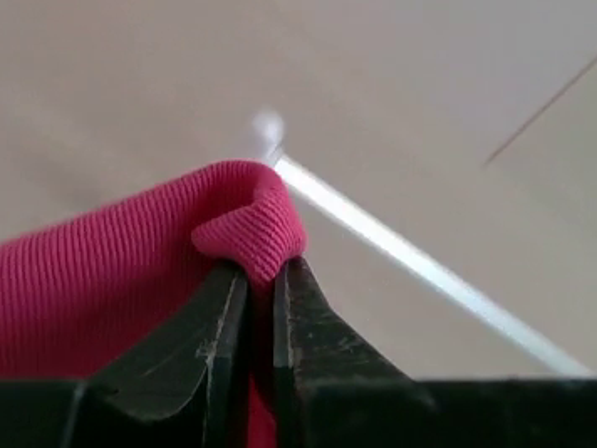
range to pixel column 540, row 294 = 0.73 m
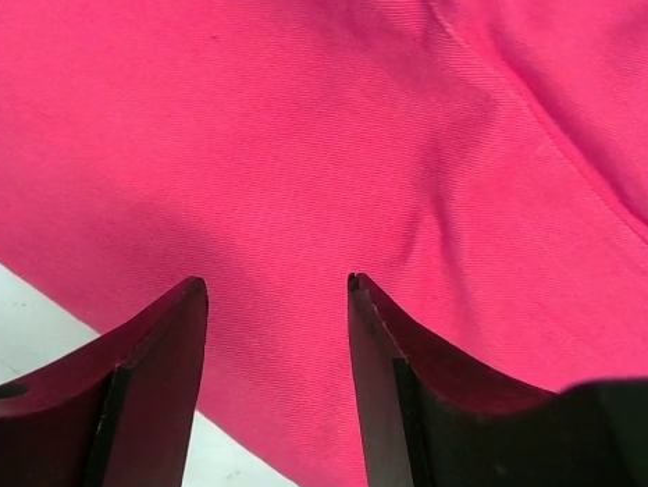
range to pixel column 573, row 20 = 0.23 m
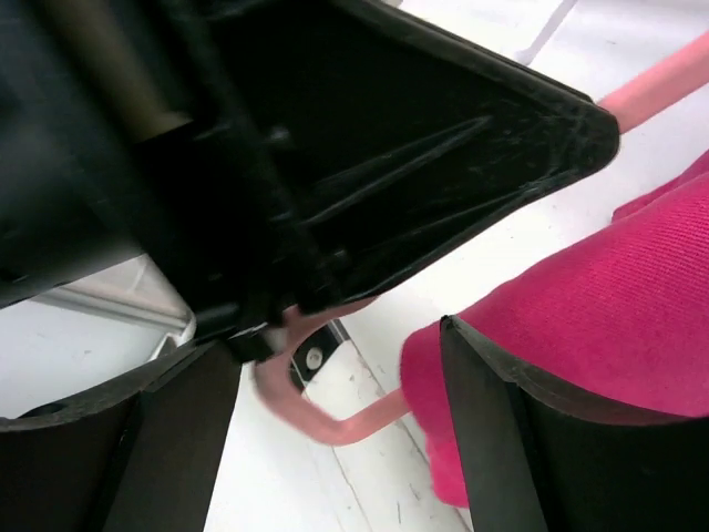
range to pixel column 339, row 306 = 0.10 m
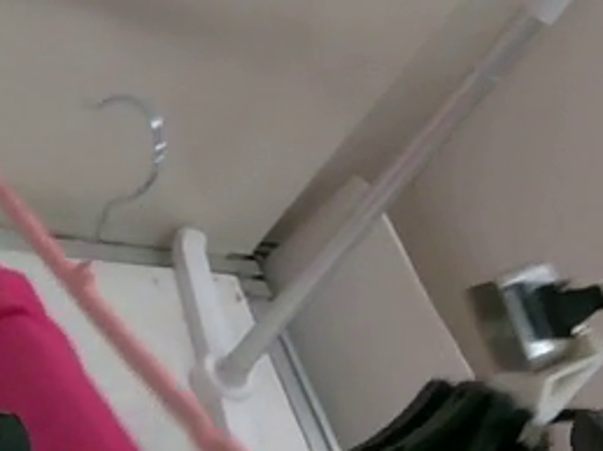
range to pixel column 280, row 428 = 0.89 m
